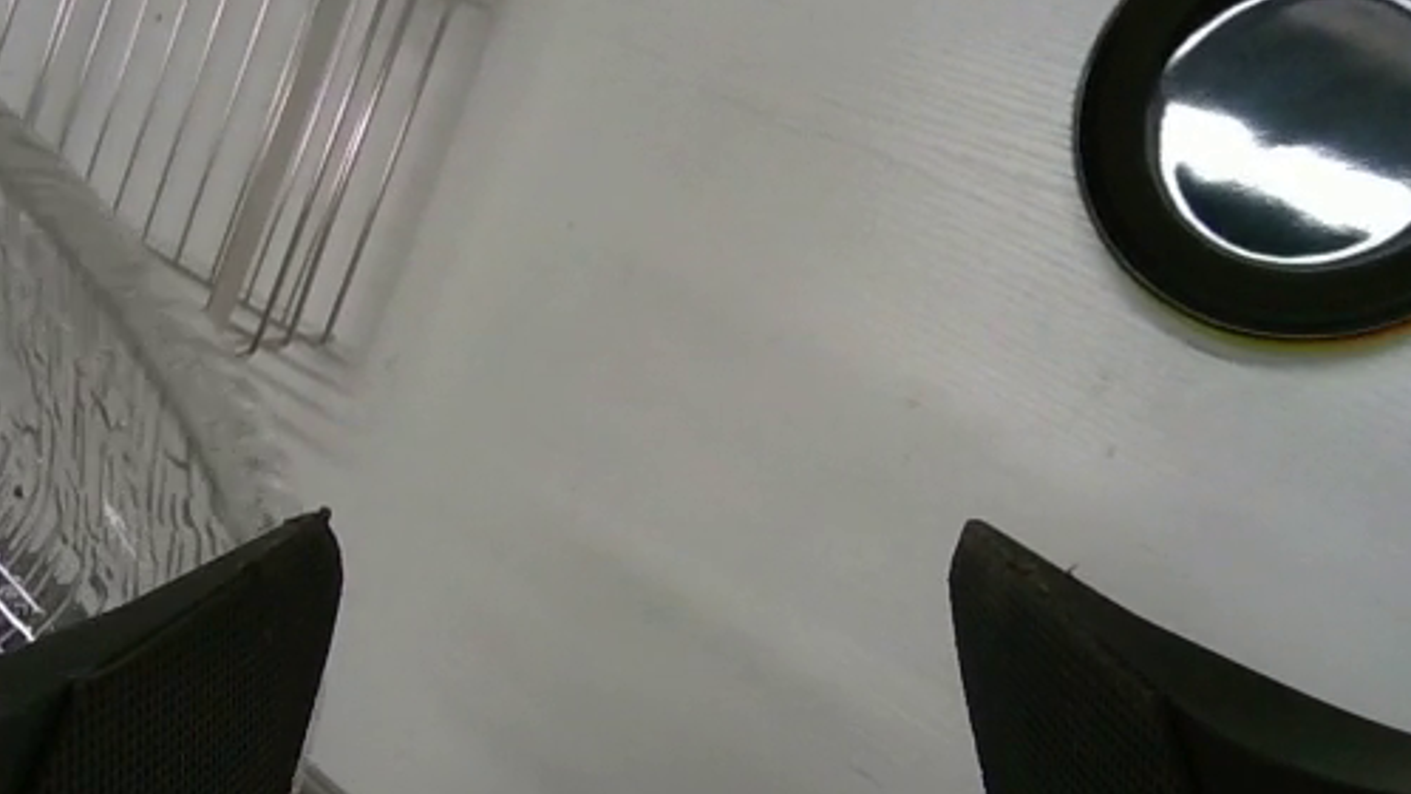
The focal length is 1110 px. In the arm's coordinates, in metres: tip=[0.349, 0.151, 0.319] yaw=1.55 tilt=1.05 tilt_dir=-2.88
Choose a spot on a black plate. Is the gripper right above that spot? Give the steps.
Black plate: at (1333, 97)
Going straight down, the gripper lands at: (1021, 534)
Error right in the image ≈ 0.109 m
Error up in the image ≈ 0.146 m
Image right, in the arm's axes = (cos(yaw), sin(yaw)) = (cos(1.55), sin(1.55)) = (0.021, 1.000)
Image up, in the arm's axes = (-sin(yaw), cos(yaw)) = (-1.000, 0.021)
Move = error right × image right + error up × image up = 0.109 × (0.021, 1.000) + 0.146 × (-1.000, 0.021) = (-0.144, 0.112) m
New position = tip + move = (0.349, 0.151) + (-0.144, 0.112) = (0.205, 0.263) m
Length of the move = √((-0.144)² + 0.112²) = 0.182 m
Lined up (within 0.02 m)? 0.182 ≥ 0.02, so no
